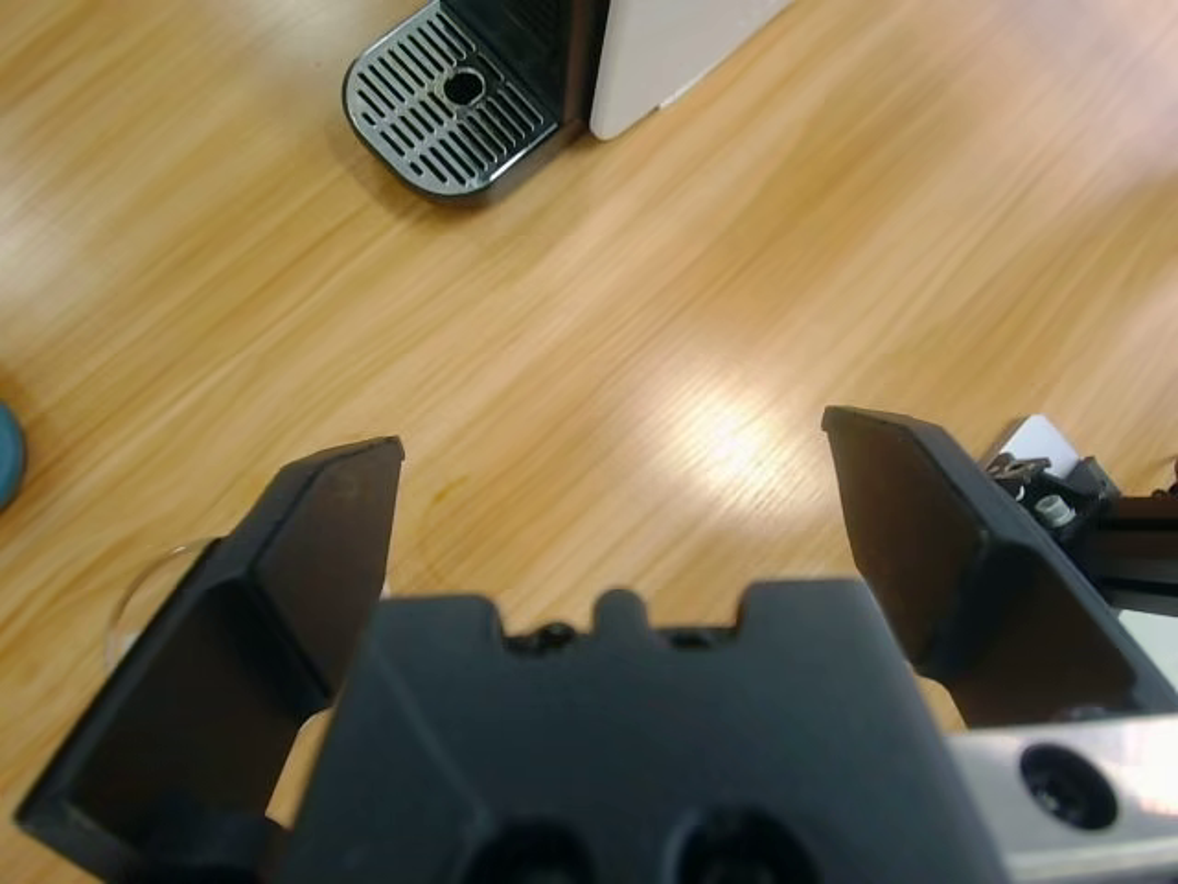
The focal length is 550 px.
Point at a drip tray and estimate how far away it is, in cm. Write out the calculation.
Pixel: (438, 109)
Edges: (375, 44), (503, 172)
Apparent size = √((503 − 375)² + (172 − 44)²) = 181 px
Actual size ≈ 8.2 cm
Depth = focal length × actual size / apparent size = 550 × 8.2 / 181 = 24.9 cm
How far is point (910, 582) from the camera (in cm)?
8.9
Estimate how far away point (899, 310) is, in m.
0.31
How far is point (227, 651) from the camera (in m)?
0.07
